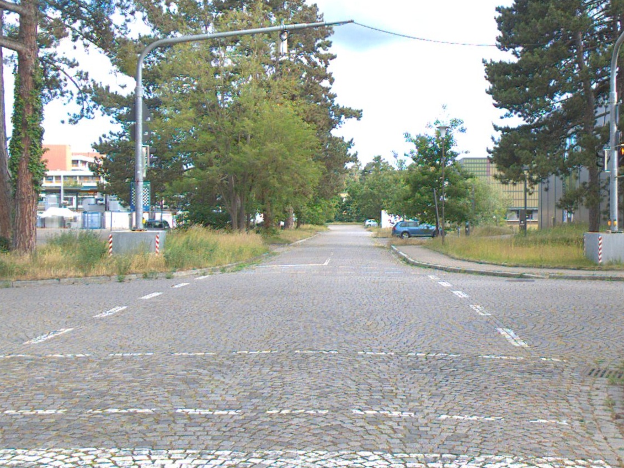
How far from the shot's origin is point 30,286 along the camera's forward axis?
843 inches

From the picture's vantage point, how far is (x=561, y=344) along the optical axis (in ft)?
36.3

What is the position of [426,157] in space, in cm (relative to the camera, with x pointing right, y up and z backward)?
(671, 430, -5209)

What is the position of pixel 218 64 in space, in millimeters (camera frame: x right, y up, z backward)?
(-6005, 10335, -57456)

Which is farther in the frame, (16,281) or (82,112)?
(82,112)

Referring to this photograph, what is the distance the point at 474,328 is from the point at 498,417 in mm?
5259

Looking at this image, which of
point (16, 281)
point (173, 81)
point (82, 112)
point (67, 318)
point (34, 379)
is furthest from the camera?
point (173, 81)

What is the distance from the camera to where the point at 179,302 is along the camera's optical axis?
16456 mm

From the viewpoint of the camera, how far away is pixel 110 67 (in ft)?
94.7

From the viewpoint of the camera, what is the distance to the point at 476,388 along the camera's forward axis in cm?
823

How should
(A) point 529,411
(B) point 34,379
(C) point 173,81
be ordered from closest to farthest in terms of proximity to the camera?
(A) point 529,411 → (B) point 34,379 → (C) point 173,81

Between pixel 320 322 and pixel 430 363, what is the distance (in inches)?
141

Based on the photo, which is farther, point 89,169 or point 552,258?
point 89,169

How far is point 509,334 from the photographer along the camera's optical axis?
11.7 metres

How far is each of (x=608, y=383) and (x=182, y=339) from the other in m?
5.31

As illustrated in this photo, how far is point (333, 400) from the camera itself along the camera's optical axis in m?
7.62

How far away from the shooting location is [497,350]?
10533 mm

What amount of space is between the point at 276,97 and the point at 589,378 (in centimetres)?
5194

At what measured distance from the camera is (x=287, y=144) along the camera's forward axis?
189 ft

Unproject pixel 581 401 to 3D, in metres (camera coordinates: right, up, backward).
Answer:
(2.37, -1.41, -7.74)

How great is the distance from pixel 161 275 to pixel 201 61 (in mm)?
34193

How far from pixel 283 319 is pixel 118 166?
50288mm
